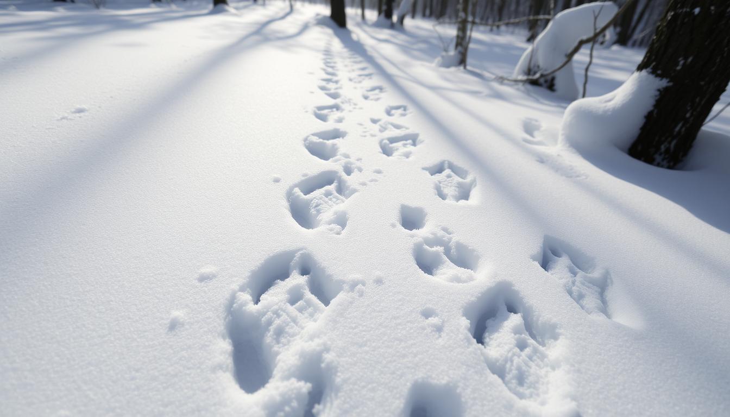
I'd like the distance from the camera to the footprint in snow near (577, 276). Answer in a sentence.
Along the camera's viewing axis, the footprint in snow near (577, 276) is 804 millimetres out.

